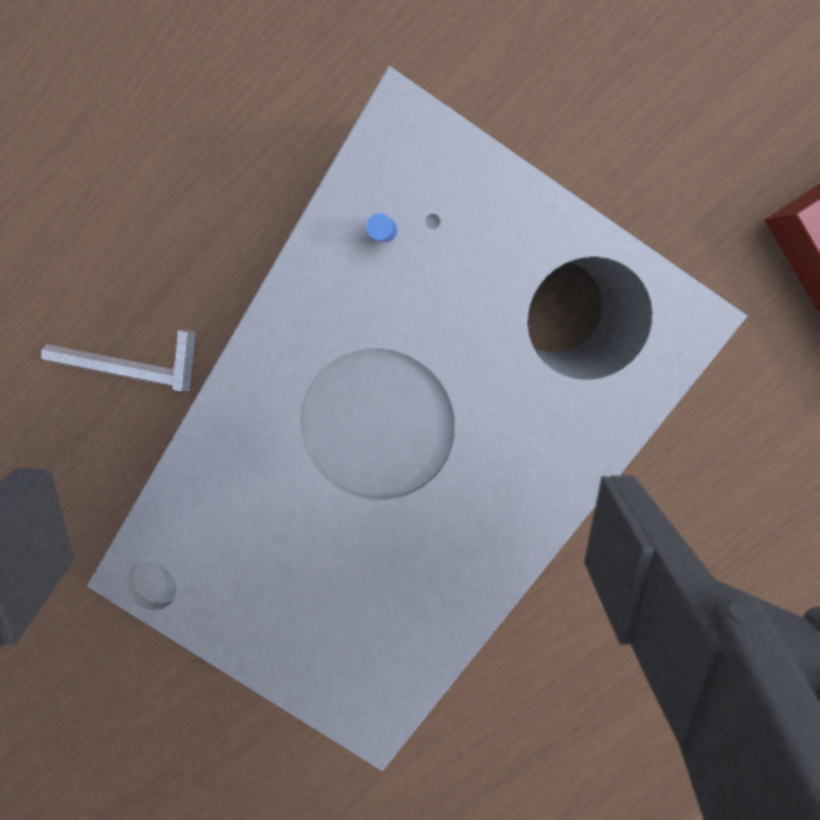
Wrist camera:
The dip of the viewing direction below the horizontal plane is 77°.
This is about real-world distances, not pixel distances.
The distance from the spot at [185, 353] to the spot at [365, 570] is 13 cm.
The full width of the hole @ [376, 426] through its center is 5 cm.
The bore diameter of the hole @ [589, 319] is 4 cm.
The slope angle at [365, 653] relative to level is 0°.
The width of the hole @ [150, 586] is 2 cm.
